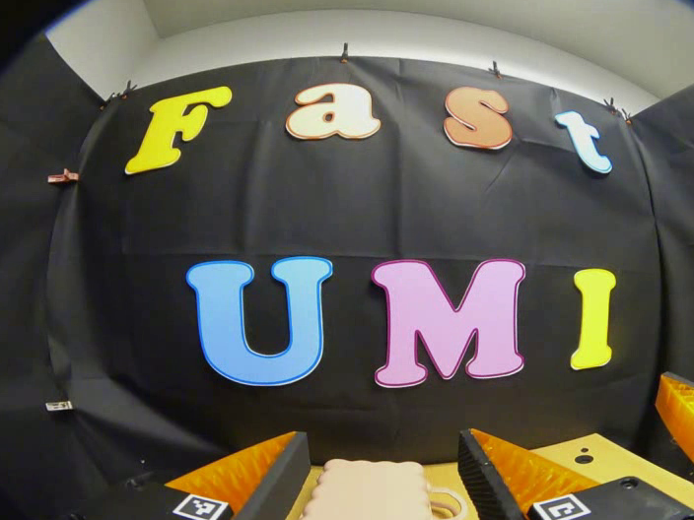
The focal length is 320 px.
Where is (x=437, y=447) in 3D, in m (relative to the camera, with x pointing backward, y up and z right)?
(-0.649, -0.534, 0.213)

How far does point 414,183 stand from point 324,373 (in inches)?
21.33

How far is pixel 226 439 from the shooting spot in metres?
0.671

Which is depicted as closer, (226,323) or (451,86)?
(226,323)

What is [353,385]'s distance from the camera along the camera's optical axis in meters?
0.661

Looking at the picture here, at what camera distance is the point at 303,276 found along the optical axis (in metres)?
0.689

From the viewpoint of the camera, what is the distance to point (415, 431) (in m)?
0.653

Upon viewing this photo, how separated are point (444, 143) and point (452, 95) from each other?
0.766ft

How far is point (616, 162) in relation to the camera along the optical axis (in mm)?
743

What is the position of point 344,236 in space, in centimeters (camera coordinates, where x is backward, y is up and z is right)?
(-71.3, 5.9, -0.7)

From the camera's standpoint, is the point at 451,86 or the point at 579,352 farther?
the point at 451,86

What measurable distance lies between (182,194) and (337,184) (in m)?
0.401

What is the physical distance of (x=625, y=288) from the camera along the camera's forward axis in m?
0.659

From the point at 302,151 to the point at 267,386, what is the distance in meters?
0.642

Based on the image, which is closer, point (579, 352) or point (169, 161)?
point (579, 352)

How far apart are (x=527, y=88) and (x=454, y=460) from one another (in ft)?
4.488

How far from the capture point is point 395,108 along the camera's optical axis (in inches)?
30.71

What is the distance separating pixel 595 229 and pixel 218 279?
39.36 inches

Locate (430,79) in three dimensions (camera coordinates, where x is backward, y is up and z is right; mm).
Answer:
(-815, 648, 226)

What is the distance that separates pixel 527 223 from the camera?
71.1cm

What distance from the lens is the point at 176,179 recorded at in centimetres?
74.0
